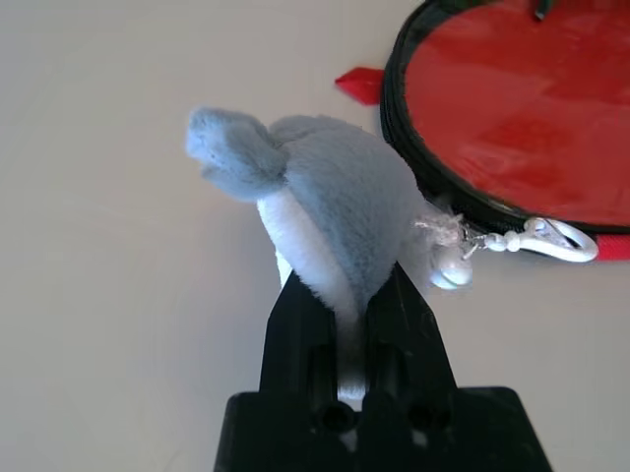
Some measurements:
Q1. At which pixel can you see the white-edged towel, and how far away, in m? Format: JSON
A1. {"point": null, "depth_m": null}

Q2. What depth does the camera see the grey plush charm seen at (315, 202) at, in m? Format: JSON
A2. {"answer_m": 0.092}

